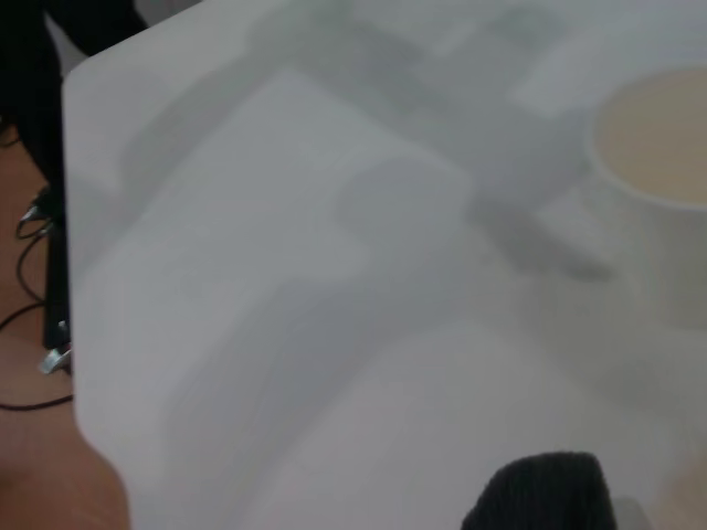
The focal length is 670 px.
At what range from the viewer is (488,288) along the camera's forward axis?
323mm

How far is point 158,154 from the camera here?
483 mm

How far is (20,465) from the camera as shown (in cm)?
137.0

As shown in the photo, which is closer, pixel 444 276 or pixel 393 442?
pixel 393 442

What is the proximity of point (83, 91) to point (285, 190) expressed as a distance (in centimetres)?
26.6

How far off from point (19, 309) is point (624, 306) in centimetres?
170.1

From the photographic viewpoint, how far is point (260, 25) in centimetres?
55.5

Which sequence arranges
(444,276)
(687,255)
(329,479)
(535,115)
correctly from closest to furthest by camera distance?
(687,255)
(329,479)
(444,276)
(535,115)

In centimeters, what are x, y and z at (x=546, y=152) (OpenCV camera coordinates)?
(10.2, -6.3, 37.1)

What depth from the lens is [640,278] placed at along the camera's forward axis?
280 millimetres

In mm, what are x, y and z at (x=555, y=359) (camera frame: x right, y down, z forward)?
(84, 40, 290)

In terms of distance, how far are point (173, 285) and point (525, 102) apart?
0.235 meters

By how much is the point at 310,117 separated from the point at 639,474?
30.5cm

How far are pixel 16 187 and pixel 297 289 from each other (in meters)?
1.990

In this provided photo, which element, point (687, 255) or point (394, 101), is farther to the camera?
point (394, 101)

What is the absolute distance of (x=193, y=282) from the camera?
387 millimetres

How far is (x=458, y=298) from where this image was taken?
32.5 centimetres

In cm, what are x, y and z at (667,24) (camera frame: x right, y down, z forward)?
(18.6, -14.7, 40.9)

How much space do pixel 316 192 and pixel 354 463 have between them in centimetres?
17.7

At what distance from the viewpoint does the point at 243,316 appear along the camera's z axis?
1.178ft

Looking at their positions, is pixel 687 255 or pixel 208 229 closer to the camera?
pixel 687 255

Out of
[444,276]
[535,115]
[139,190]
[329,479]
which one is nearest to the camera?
[329,479]

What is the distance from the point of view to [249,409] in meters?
0.321
